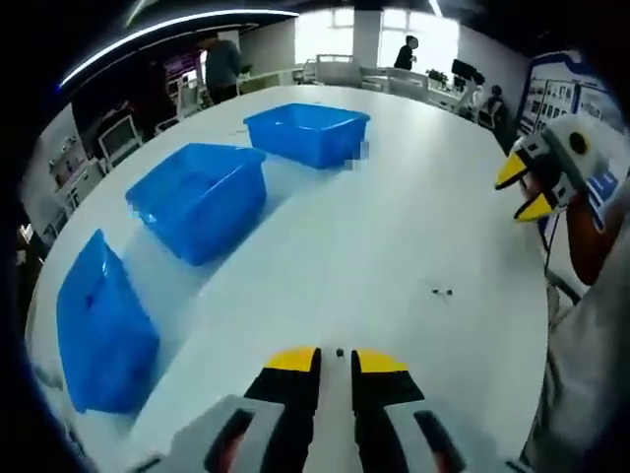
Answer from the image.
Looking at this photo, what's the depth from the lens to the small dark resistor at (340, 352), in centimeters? The small dark resistor at (340, 352) sits about 12.3 centimeters away.
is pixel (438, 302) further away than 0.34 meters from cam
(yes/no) no
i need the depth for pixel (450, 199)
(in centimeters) Looks like 22.1 centimeters.
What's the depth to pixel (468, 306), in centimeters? Estimated at 14.0 centimeters.
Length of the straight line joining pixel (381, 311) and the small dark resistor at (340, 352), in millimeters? About 41 millimeters apart.
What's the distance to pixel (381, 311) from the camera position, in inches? Depth: 5.5 inches.
